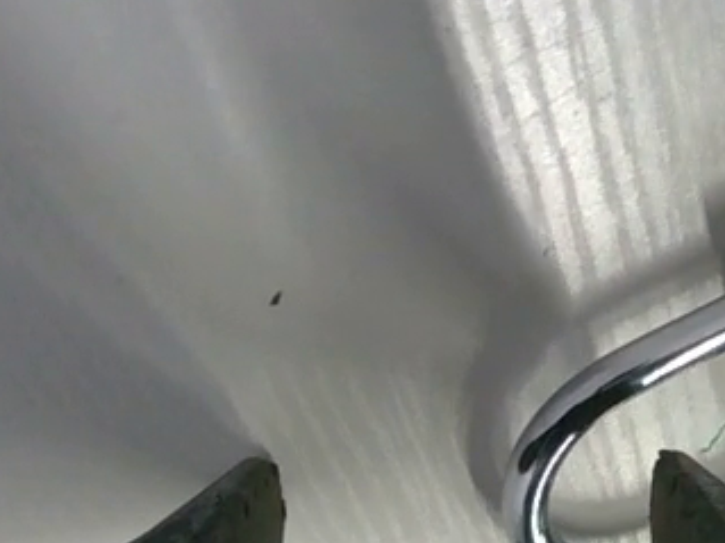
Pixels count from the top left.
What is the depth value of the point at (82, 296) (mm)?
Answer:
It's about 132 millimetres away.
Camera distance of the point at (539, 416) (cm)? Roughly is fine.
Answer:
15 centimetres or so.
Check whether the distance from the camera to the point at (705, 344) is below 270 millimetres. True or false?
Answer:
true
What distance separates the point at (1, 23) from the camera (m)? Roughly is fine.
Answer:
Maybe 0.12 metres.
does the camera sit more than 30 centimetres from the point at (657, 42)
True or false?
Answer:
false
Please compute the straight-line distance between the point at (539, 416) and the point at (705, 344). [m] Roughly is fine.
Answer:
About 0.03 metres apart.
